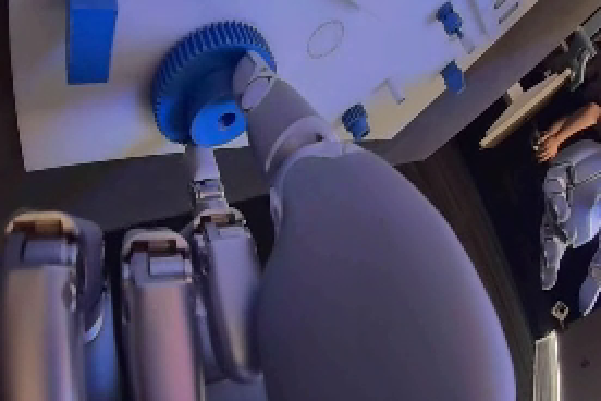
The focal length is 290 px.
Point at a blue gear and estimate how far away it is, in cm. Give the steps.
Location: (210, 83)
Endpoints: (180, 142), (237, 22)
Apparent span = √((237 - 180)² + (142 - 22)²) = 133 px
Actual span ≈ 5.5 cm
Depth = focal length · actual span / apparent span = 290 · 5.5 / 133 = 12.0 cm
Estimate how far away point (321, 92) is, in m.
0.20
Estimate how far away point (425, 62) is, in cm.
22.9
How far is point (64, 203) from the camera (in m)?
0.15
